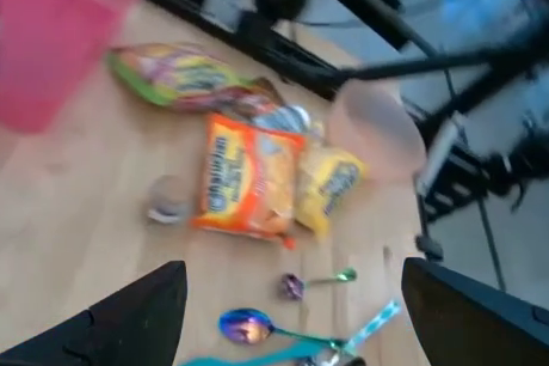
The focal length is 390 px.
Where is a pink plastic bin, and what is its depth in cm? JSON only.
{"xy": [57, 18], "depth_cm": 45.7}
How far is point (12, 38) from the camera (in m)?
0.416
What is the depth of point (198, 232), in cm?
42.0
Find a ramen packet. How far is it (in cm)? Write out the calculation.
Pixel: (251, 159)
Edge pixels: (204, 172), (295, 187)
Size in pixels = sqrt((295 - 204)^2 + (187 - 172)^2) = 92 px
True size ≈ 10.7 cm
Depth = focal length * true size / size in pixels = 390 * 10.7 / 92 = 45.4 cm
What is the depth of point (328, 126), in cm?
58.3
